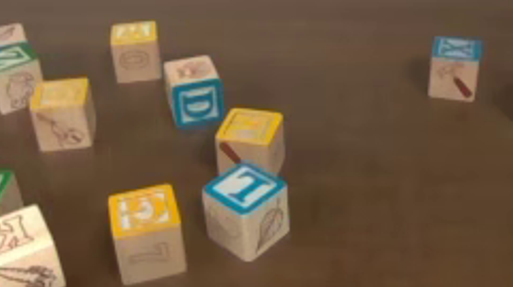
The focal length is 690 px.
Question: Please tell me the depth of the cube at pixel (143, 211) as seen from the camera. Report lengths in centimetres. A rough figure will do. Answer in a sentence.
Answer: It's about 32 centimetres away.

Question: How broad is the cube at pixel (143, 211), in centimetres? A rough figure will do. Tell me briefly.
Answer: About 3 centimetres.

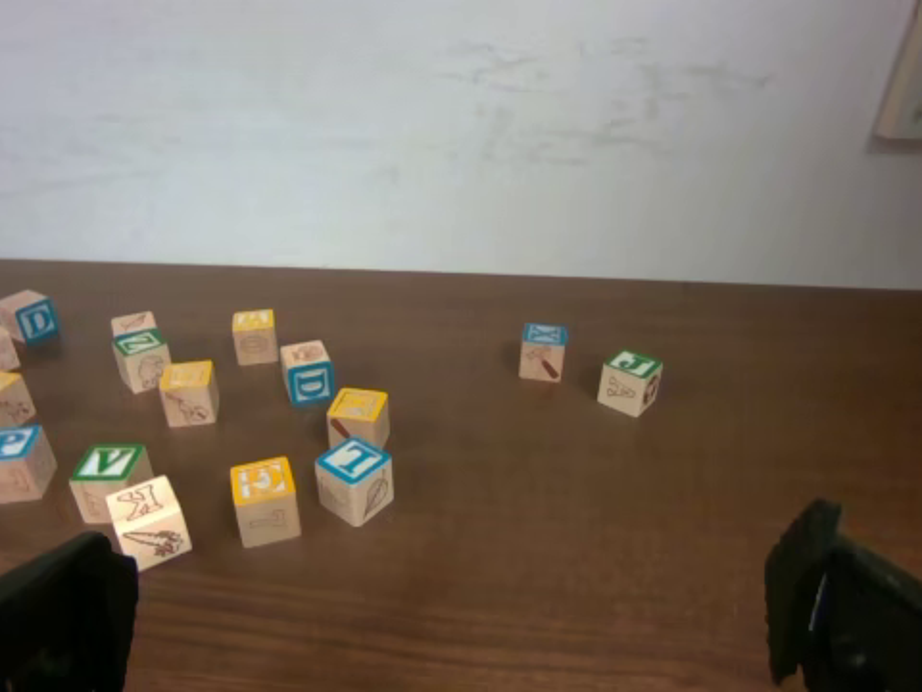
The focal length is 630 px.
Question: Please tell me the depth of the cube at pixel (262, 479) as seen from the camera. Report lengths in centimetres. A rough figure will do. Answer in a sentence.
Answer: It's about 32 centimetres away.

